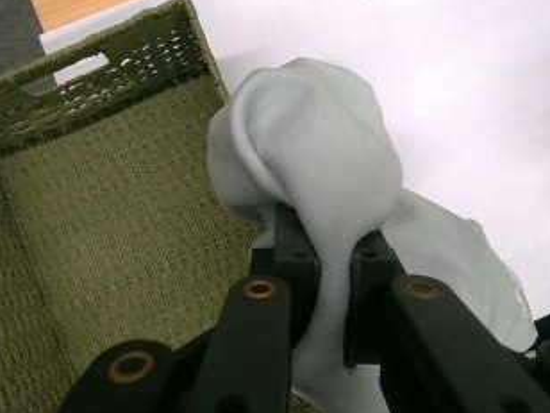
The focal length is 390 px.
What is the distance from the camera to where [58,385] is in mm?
372

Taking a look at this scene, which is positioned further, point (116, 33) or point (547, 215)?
point (547, 215)

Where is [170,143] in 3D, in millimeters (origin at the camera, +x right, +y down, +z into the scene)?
(-111, -67, 414)

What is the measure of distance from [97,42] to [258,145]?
27.6 cm

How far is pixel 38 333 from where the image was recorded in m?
0.370

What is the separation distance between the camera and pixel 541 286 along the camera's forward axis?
410 mm

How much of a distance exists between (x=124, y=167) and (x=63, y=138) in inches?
2.88

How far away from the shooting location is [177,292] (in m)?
0.402

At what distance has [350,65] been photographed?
0.427 metres

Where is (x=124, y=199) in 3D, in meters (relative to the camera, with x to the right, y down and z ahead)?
(-0.159, -0.008, 0.410)

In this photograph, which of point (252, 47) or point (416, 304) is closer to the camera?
point (416, 304)

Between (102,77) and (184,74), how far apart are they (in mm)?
84

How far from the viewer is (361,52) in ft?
1.403

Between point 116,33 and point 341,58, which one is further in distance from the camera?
point 341,58

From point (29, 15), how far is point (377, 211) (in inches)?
53.93

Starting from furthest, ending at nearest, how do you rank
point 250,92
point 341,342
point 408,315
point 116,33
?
point 116,33 → point 250,92 → point 341,342 → point 408,315

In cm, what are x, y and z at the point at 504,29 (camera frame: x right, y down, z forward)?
(25.9, -19.9, 43.0)

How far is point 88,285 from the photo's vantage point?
0.403 metres

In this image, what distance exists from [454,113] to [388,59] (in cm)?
9.4

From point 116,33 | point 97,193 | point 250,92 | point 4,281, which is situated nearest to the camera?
point 250,92

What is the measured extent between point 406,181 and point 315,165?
0.348 meters

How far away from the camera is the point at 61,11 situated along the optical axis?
439 mm

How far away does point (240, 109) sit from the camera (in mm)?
113
